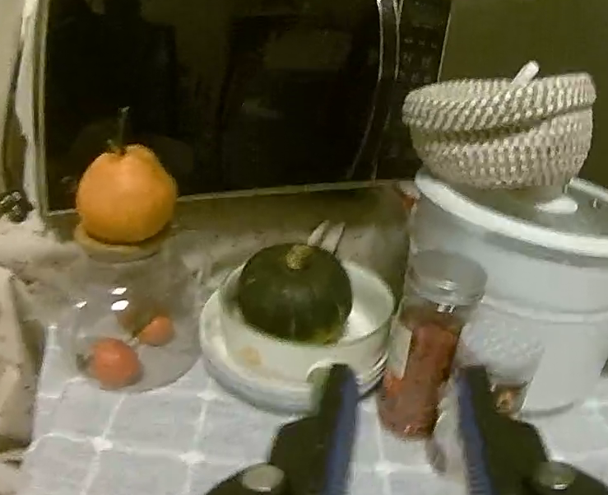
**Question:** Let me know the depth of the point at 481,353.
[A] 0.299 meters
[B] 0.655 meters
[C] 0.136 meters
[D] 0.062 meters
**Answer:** A

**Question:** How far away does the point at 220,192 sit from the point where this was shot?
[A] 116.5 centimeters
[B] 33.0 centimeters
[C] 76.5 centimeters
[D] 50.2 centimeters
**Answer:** D

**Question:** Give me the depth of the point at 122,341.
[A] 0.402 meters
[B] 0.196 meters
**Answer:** A

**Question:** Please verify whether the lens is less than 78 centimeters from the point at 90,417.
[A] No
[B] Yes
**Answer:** B

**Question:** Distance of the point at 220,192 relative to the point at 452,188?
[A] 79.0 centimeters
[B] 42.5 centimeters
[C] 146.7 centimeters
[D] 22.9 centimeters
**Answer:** D

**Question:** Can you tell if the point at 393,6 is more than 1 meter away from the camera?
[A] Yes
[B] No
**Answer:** B

